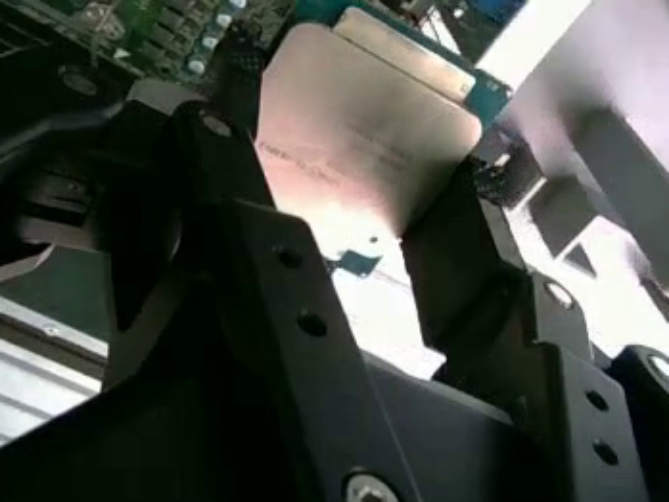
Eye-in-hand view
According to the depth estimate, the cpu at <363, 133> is 143 millimeters from the camera.
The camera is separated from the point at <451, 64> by 138 millimeters.
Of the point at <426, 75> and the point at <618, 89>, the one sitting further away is the point at <618, 89>.
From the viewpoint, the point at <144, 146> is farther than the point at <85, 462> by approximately 45 millimeters.
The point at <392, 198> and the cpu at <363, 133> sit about 15 millimeters from each other.
